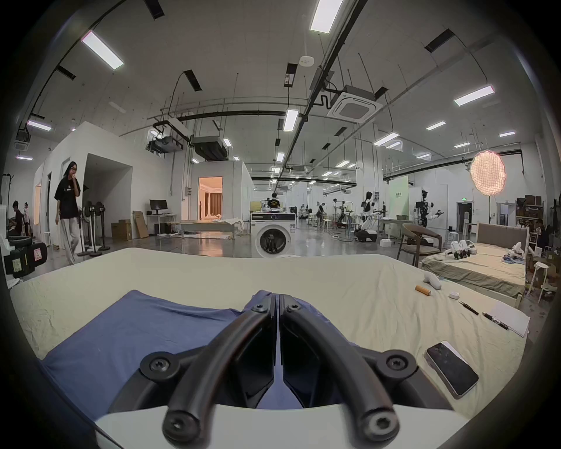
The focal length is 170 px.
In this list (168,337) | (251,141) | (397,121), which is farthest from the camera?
(251,141)

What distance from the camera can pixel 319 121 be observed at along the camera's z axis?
6.78m

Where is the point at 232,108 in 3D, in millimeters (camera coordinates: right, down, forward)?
(-1972, -4753, 5492)

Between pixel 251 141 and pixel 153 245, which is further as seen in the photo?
pixel 251 141

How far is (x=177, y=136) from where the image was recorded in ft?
17.66

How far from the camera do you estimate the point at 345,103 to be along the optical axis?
281.9 centimetres

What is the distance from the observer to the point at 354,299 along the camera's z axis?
1.633ft

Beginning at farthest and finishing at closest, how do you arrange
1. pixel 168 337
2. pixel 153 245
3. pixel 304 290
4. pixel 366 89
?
pixel 366 89 > pixel 153 245 > pixel 304 290 > pixel 168 337

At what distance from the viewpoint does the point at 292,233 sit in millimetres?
2199

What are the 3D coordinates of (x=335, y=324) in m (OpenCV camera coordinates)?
(0.145, 0.265, 0.377)

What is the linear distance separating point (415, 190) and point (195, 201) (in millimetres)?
8400

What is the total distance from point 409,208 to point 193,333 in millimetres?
5681

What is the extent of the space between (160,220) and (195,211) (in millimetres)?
1723

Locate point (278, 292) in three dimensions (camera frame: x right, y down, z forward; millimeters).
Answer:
(-9, 245, 574)

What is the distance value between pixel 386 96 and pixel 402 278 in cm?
691.2

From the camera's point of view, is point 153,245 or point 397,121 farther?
point 397,121

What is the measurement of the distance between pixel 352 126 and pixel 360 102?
16.828ft

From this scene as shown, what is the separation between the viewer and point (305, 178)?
8440mm

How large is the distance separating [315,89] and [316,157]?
6591 mm

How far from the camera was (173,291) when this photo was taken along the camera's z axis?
0.50 m

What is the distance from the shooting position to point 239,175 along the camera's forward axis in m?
6.84

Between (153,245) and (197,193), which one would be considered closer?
(153,245)

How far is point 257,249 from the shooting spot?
2152mm
